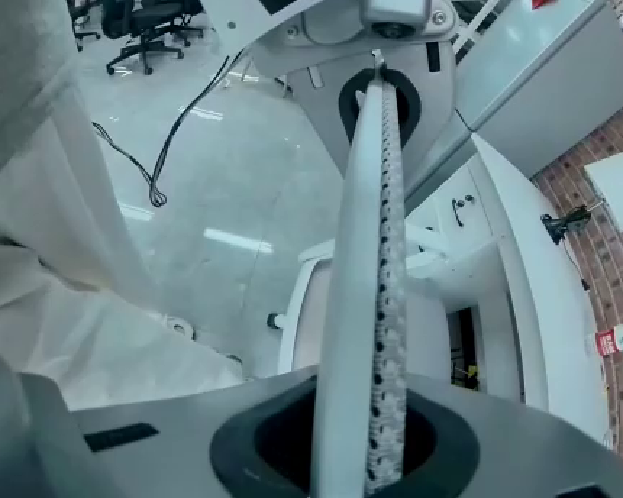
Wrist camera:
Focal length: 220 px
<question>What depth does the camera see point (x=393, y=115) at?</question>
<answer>Around 0.084 metres.</answer>
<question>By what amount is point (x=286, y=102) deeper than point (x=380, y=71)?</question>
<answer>Around 1.400 metres.</answer>
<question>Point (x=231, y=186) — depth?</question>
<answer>Around 1.049 metres.</answer>
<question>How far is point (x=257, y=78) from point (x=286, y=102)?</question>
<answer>Around 0.393 metres.</answer>
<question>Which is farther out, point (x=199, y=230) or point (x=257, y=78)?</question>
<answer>Point (x=257, y=78).</answer>
